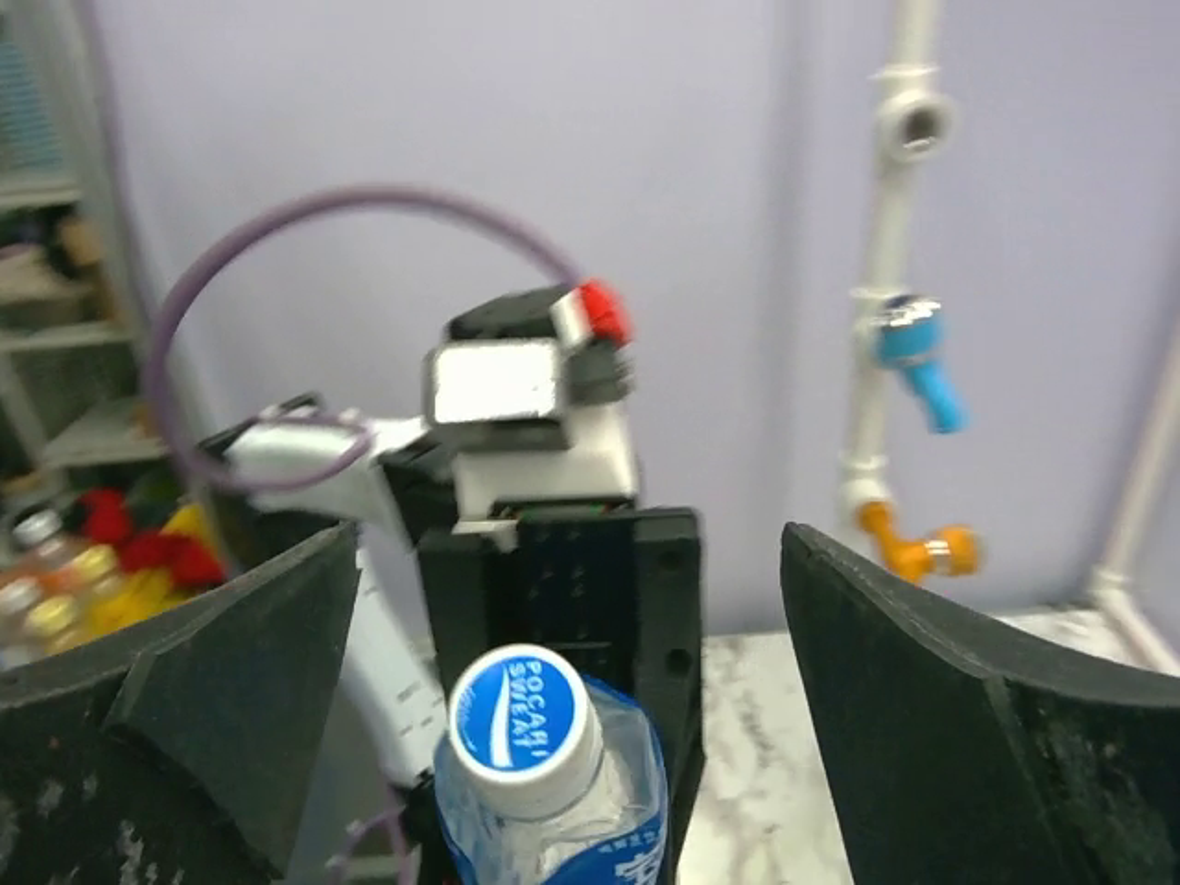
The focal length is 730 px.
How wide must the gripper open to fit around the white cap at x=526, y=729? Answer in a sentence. The true width of the white cap at x=526, y=729 is 3 cm.
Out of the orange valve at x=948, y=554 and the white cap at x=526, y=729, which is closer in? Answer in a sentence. Between the orange valve at x=948, y=554 and the white cap at x=526, y=729, the one that comes first in depth is the white cap.
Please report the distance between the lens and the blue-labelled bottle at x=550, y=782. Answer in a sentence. The distance from the camera to the blue-labelled bottle at x=550, y=782 is 14 cm.
